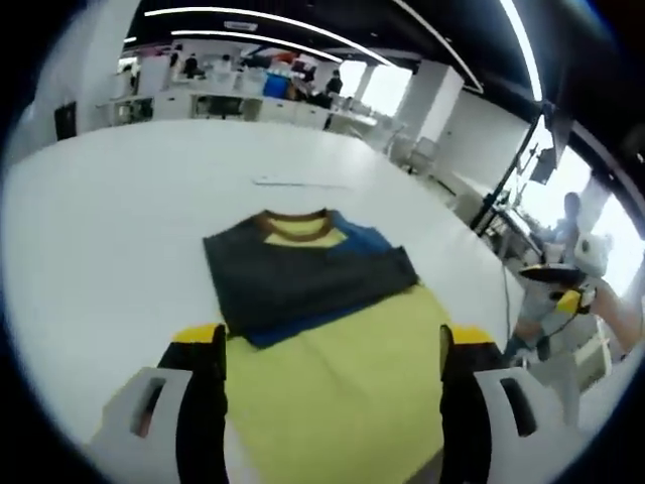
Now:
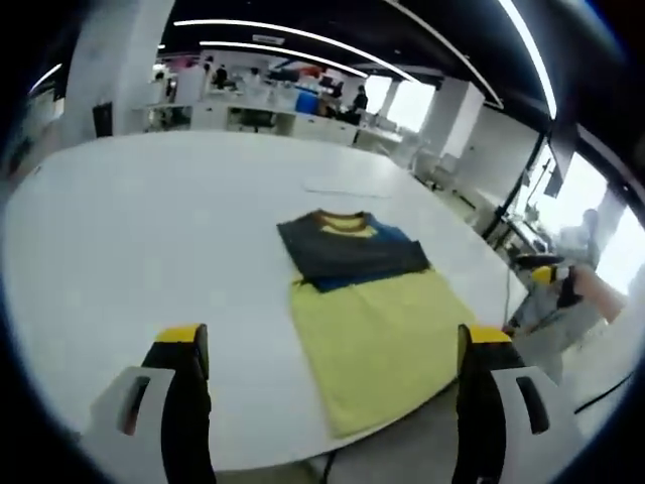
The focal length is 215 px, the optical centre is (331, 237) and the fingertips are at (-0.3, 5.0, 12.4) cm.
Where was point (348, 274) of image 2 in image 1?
[299, 314]
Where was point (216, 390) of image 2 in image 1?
out of view
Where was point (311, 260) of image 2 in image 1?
[244, 296]
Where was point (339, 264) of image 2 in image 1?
[286, 298]
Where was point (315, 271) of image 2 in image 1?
[248, 316]
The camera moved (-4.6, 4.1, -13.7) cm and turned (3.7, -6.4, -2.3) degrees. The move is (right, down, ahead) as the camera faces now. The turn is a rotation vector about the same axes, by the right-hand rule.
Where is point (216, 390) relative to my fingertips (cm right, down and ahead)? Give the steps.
Match in image 1: out of view, so can't triangulate
Depth ≈ 16.8 cm
Right of the camera ≈ -12.9 cm
Down from the camera ≈ 17.3 cm
From the fingertips = (right, down, depth) - fingertips = (-12.9, 17.3, 16.8) - (-0.3, 5.0, 12.4) = (-12.6, 12.3, 4.4) cm
If I closed now, would that point be between the fingertips? no
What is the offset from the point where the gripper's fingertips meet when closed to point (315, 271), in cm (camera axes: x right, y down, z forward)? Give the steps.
Match in image 1: (248, 316)
Lens distortion: too large to triangulate
Depth ≈ 35.3 cm
Right of the camera ≈ -2.5 cm
Down from the camera ≈ 5.7 cm
From the fingertips = (right, down, depth) - fingertips = (-2.5, 5.7, 35.3) - (-0.3, 5.0, 12.4) = (-2.2, 0.7, 22.9) cm
If I closed now, would that point be between the fingertips? no
